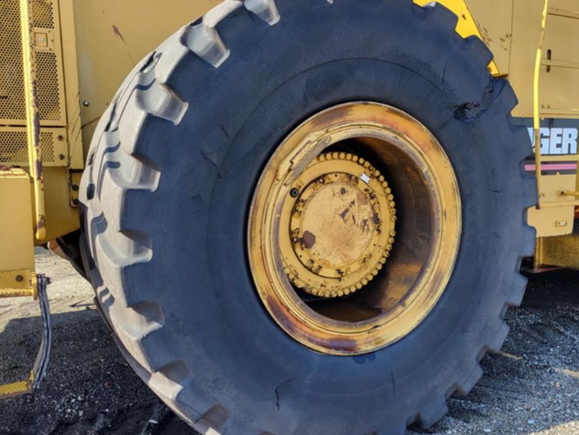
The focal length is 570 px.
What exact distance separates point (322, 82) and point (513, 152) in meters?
1.03

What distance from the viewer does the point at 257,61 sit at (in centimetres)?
204

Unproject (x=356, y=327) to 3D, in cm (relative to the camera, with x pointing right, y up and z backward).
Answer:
(28, -45, -230)

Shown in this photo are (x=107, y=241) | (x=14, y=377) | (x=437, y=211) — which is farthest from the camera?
(x=14, y=377)

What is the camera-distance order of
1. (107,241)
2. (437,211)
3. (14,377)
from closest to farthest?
(107,241), (437,211), (14,377)

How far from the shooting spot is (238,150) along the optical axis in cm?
203

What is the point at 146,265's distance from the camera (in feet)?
6.15

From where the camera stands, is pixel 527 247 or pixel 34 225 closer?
pixel 34 225

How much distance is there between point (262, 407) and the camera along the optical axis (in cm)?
207

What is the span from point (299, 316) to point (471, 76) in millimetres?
1299

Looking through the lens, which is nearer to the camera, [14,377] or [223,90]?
[223,90]

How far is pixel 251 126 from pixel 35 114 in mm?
720

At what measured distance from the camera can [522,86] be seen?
11.0 ft

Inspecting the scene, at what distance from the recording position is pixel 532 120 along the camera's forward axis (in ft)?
11.1

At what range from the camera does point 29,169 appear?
7.83 ft

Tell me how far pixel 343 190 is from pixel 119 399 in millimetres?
1546

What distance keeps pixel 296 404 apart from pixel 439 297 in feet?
2.63

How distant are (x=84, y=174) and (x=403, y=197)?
136 centimetres

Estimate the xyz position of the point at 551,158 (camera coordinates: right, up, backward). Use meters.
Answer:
(1.59, 0.36, -3.41)

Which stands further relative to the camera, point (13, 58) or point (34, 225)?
point (13, 58)

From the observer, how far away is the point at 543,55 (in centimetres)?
338

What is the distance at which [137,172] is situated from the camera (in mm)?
1906

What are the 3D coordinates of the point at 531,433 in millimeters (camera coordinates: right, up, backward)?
(1081, -963, -2473)
